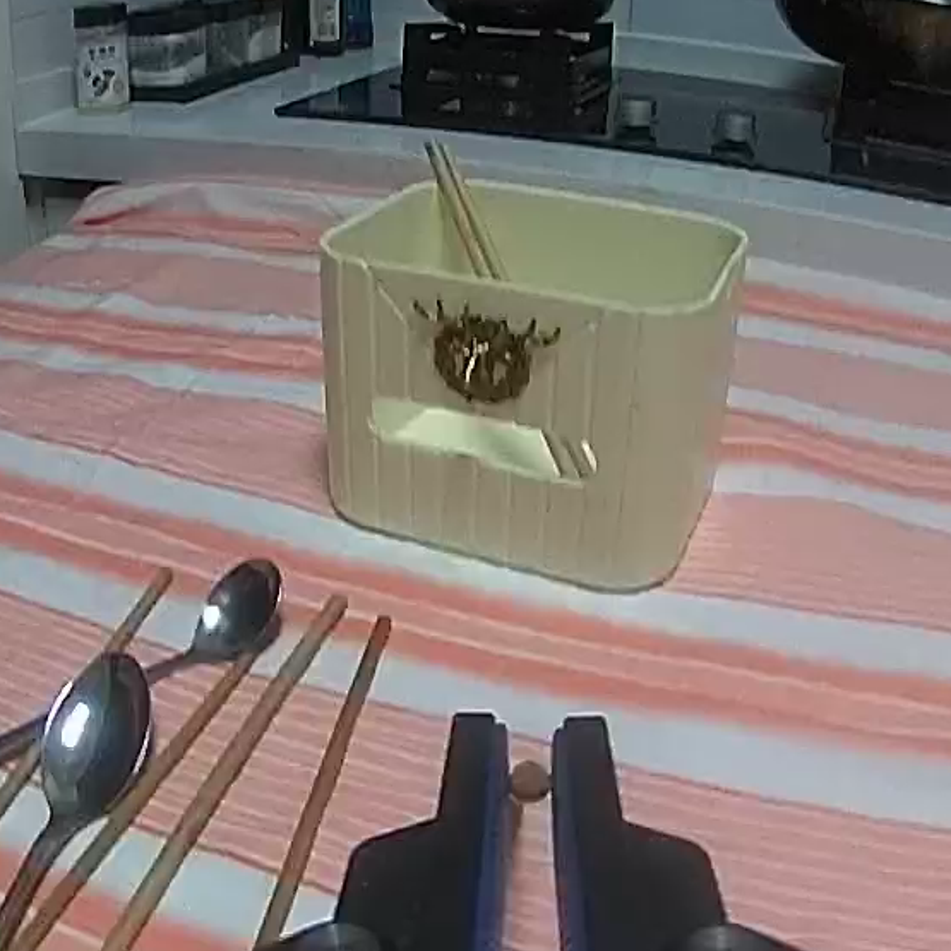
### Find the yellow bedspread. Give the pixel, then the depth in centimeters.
This photo doesn't show any yellow bedspread.

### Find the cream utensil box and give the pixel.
(x=533, y=394)

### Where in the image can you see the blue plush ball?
The camera can't see the blue plush ball from here.

